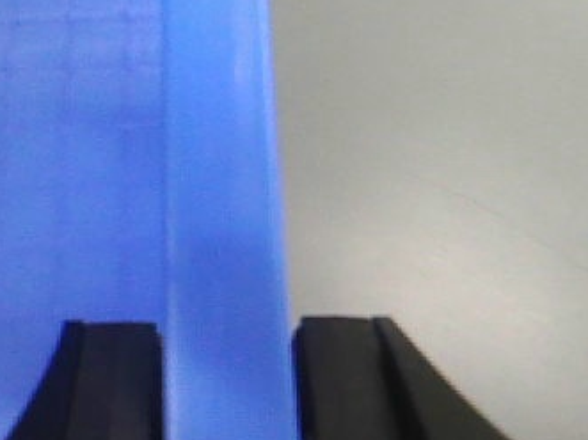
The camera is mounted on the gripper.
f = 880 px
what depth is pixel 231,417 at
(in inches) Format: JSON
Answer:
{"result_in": 4.0}
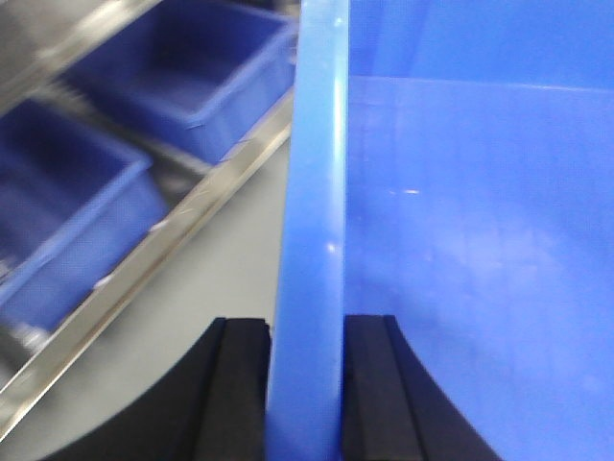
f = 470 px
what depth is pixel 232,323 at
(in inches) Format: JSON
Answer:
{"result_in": 4.2}
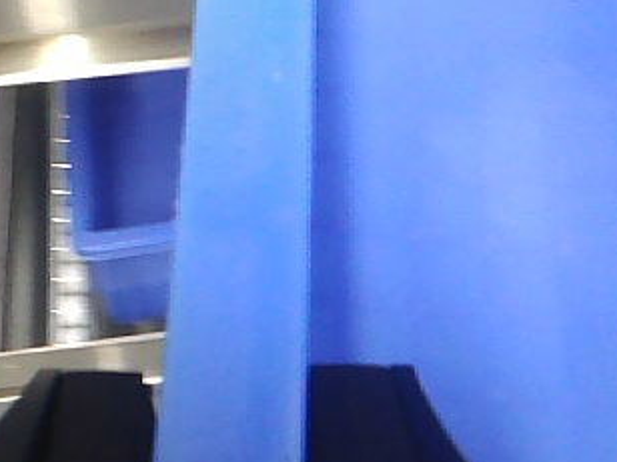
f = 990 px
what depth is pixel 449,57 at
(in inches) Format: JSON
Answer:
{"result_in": 11.9}
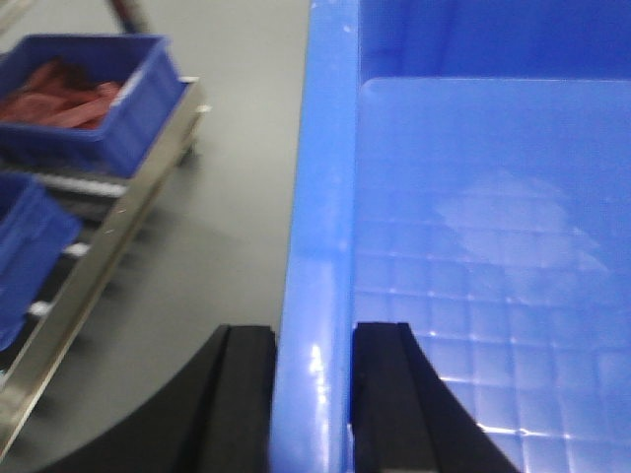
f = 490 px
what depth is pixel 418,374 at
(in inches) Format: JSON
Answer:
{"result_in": 3.7}
